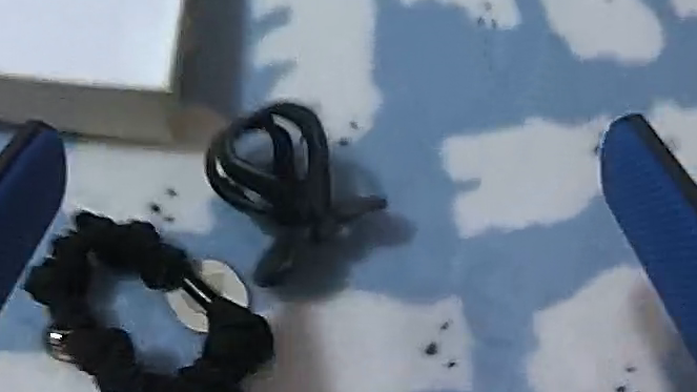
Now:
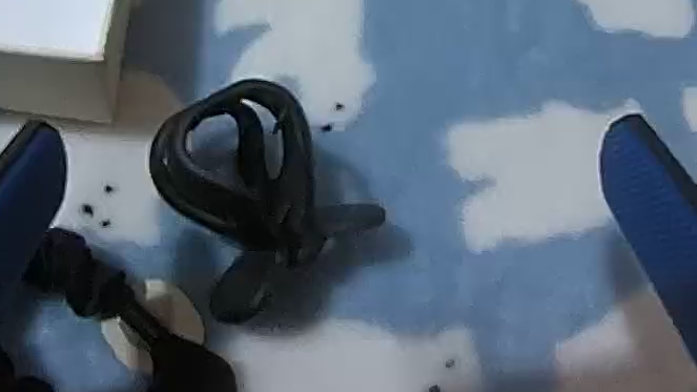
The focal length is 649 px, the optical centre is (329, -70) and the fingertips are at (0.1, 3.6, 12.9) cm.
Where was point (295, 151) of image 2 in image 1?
[315, 157]
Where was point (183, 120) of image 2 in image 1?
[229, 132]
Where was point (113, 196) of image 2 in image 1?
[175, 197]
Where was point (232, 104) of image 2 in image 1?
[267, 121]
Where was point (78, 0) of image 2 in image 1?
[140, 45]
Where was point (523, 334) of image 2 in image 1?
[505, 304]
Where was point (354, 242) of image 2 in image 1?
[366, 229]
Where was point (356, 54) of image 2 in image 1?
[368, 83]
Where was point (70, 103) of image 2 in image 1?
[139, 127]
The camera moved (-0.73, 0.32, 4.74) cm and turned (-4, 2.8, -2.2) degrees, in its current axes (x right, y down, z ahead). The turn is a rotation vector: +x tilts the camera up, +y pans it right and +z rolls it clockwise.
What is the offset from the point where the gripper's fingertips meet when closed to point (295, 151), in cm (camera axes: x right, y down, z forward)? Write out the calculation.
Same point in image 1: (315, 157)
Lens distortion: small
Without the rotation = (315, 157) rotated by (4, -2.8, 2.2) degrees = (276, 107)
Disparity in y = 107 - 151 = -44 px
Pixels from centre = 107 - (-70) = 177 px
Depth = (focal length * move down - pixels from centre * move ahead) / disparity = (649 * 0.32 - 177 * 4.74) / (-44) = (207.68 - 838.98) / (-44) = -631.3 / (-44) = 14.3 cm
Right of the camera: about -0.8 cm
Down from the camera: about 5.1 cm
From the fingertips = (right, down, depth) - fingertips = (-0.8, 5.1, 14.3) - (0.1, 3.6, 12.9) = (-0.9, 1.5, 1.4) cm
If I closed now, would that point be between the fingertips? maybe
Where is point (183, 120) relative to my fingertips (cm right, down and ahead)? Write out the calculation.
Same point in image 1: (229, 132)
Lens distortion: small
Without the rotation = (229, 132) rotated by (4, -2.8, 2.2) degrees = (192, 80)
Disparity in y = 80 - 120 = -40 px
Pixels from centre = 80 - (-70) = 150 px
Depth = (focal length * move down - pixels from centre * move ahead) / disparity = (649 * 0.32 - 150 * 4.74) / (-40) = (207.68 - 711) / (-40) = -503.32 / (-40) = 12.6 cm
Right of the camera: about -3.0 cm
Down from the camera: about 3.9 cm
From the fingertips = (right, down, depth) - fingertips = (-3.0, 3.9, 12.6) - (0.1, 3.6, 12.9) = (-3.1, 0.3, -0.3) cm
If I closed now, would that point be between the fingertips? maybe
